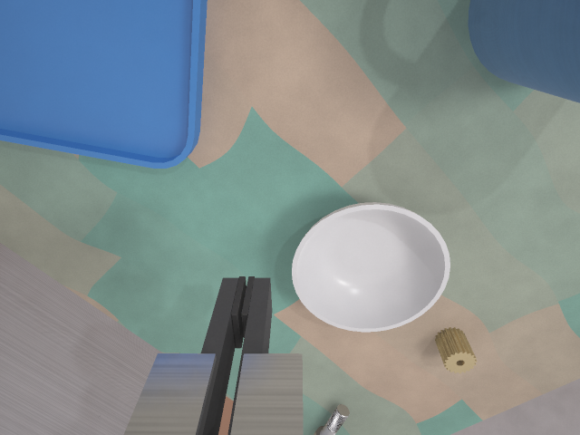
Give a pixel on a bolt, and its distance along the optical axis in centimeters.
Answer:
(334, 421), 32.0 centimeters

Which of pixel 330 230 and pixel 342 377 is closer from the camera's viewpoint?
pixel 330 230

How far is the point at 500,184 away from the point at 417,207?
50 millimetres

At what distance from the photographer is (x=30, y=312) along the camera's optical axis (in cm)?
56.3

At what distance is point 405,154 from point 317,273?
0.096m

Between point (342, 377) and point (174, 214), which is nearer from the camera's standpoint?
point (174, 214)

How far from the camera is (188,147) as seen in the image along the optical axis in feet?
0.698

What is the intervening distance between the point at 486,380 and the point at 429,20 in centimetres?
27.8

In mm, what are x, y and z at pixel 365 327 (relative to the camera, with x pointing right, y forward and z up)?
(51, 245, -74)

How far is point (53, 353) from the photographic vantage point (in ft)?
1.808

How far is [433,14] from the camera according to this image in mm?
185

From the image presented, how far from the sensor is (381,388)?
0.316 m

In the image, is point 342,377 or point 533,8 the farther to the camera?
point 342,377

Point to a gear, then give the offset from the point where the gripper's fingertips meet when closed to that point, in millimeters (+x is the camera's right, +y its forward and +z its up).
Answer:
(455, 350), offset (133, 126, -67)

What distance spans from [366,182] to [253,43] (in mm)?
104

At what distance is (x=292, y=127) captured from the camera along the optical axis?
216 mm

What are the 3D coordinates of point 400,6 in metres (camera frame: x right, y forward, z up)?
(0.055, 0.184, 0.106)

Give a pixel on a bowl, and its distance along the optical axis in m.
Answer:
[371,267], 0.253 m

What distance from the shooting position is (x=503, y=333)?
27.9cm

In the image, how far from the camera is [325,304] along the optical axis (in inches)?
9.79
